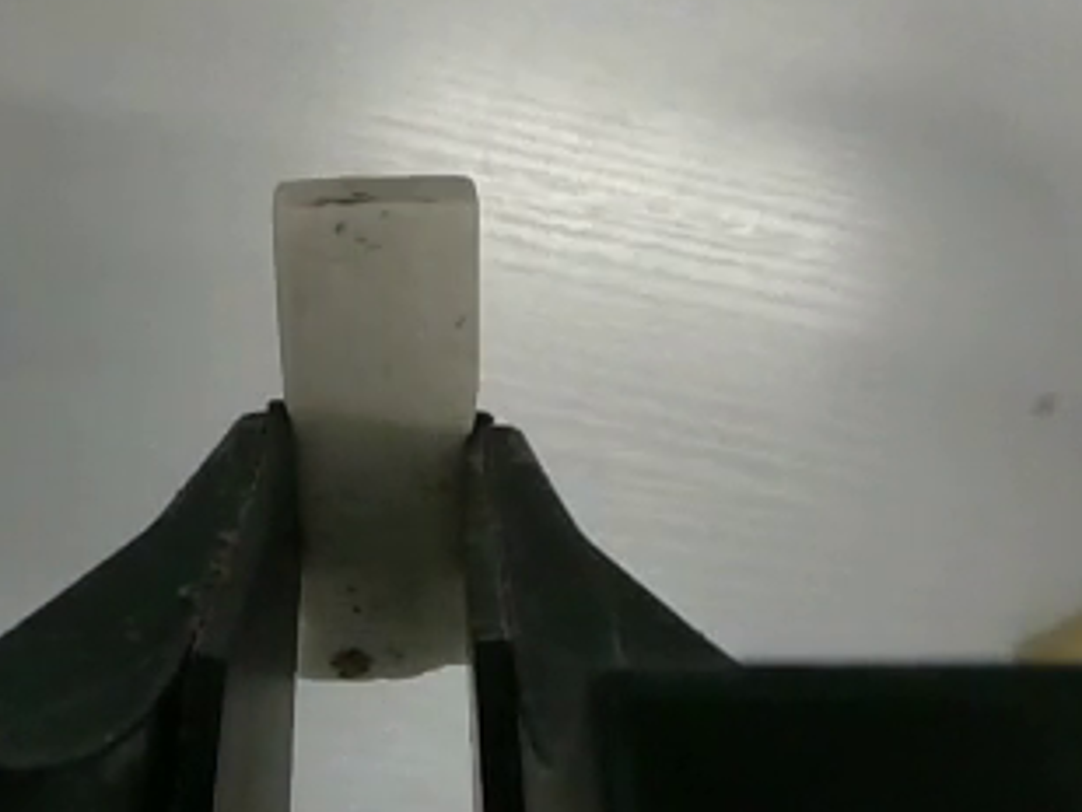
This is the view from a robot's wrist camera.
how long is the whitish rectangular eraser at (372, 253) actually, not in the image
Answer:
My estimate is 0.053 m.
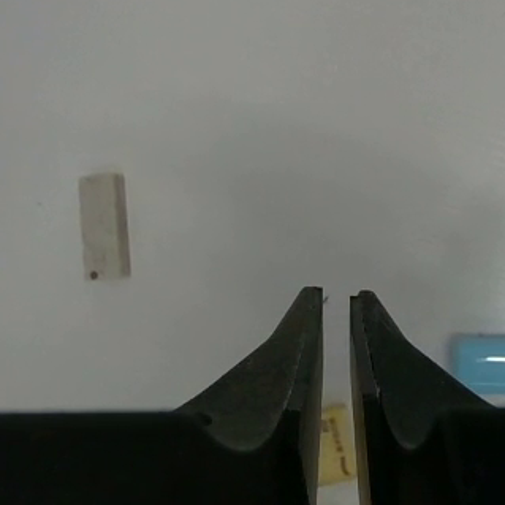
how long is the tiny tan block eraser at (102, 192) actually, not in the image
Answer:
My estimate is 0.055 m.
